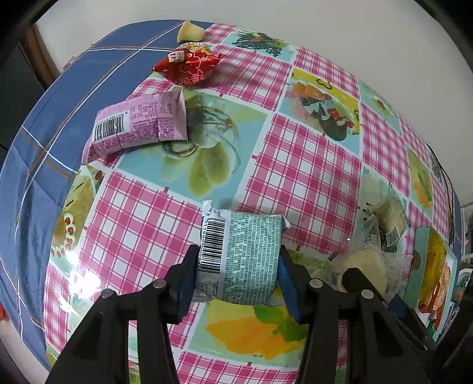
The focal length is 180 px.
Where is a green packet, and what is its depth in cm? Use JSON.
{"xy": [240, 244], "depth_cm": 10.7}
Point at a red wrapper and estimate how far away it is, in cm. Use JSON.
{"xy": [186, 66], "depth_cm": 14.4}
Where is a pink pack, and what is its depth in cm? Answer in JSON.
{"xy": [145, 119], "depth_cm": 12.4}
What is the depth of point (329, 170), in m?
0.172
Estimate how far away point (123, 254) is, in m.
0.128
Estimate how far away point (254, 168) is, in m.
0.161
